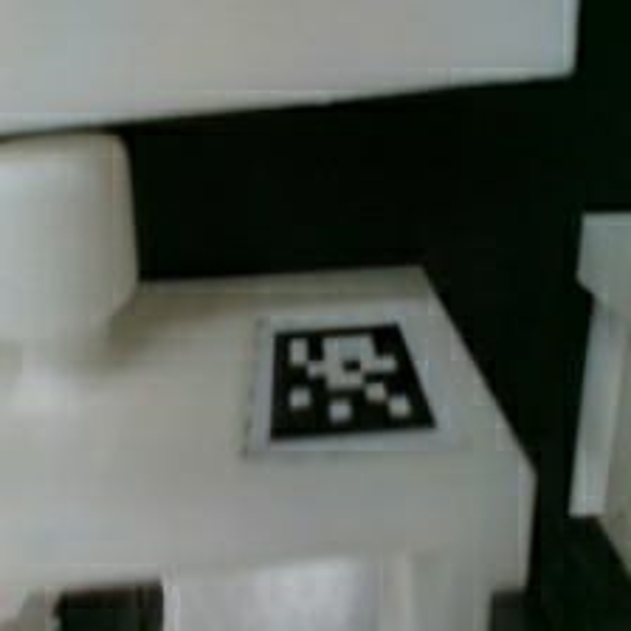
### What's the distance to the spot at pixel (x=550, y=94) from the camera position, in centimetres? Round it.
8 centimetres

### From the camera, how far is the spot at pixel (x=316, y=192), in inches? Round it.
3 inches

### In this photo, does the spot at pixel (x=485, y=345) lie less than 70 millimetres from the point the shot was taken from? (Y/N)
N

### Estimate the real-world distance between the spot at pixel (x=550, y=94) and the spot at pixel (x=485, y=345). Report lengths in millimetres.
29 millimetres

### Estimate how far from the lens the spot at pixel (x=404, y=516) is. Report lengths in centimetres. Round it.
5 centimetres

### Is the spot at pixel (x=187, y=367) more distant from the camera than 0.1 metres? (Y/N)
N

